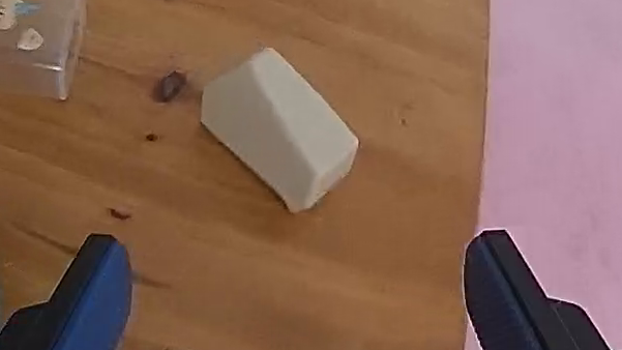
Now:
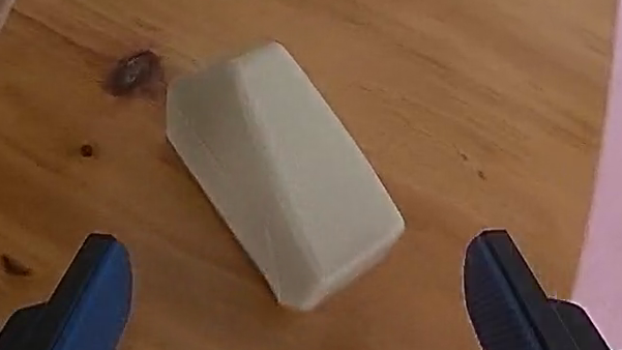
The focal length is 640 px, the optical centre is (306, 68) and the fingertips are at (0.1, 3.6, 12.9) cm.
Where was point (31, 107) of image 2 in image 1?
[108, 116]
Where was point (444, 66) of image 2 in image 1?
[370, 57]
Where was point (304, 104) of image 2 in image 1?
[295, 83]
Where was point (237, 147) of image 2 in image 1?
[257, 116]
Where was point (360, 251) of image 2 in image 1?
[336, 168]
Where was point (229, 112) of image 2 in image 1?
[249, 93]
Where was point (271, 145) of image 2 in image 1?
[279, 111]
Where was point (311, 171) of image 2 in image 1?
[305, 124]
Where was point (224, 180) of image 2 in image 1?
[247, 141]
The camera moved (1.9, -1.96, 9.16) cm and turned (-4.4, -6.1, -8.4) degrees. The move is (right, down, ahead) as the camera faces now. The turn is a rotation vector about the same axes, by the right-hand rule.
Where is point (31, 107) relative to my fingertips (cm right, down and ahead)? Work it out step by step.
In image 1: (108, 116)
Lens distortion: large, but it mostly cancels out here
With the camera's turn undone = (108, 116) rotated by (4.4, 6.1, 8.4) degrees = (179, 43)
Parallax in x = 179 - 31 = 148 px
Pixels from centre = 179 - 306 = -127 px
Depth = (focal length · move right - pixels from centre · move ahead) / parallax = (640 · 1.9 - (-127) · 9.16) / 148 = (1216 - (-1163.32)) / 148 = 2379.32 / 148 = 16.1 cm
Right of the camera ≈ -7.4 cm
Down from the camera ≈ 1.0 cm
From the fingertips = (right, down, depth) - fingertips = (-7.4, 1.0, 16.1) - (0.1, 3.6, 12.9) = (-7.5, -2.6, 3.2) cm
Is that point where the fingertips would close? no
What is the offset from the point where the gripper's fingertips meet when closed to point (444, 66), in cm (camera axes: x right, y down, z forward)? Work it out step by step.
In image 1: (370, 57)
Lens distortion: small
With the camera's turn undone = (370, 57) rotated by (4.4, 6.1, 8.4) degrees = (445, 22)
Parallax in y = 22 - 66 = -44 px
Pixels from centre = 22 - 68 = -46 px
Depth = (focal length · move down - pixels from centre · move ahead) / parallax = (640 · (-1.96) - (-46) · 9.16) / (-44) = (-1254.4 - (-421.36)) / (-44) = -833.04 / (-44) = 18.9 cm
Right of the camera = (x - centre x) · depth / focal length = (444 - 306) · 18.9 / 640 = 4.1 cm
Down from the camera = (y - centre y) · depth / focal length = (66 - 68) · 18.9 / 640 = -0.1 cm
From the fingertips = (right, down, depth) - fingertips = (4.1, -0.1, 18.9) - (0.1, 3.6, 12.9) = (4.0, -3.7, 6.0) cm
Is that point where the fingertips would close? no
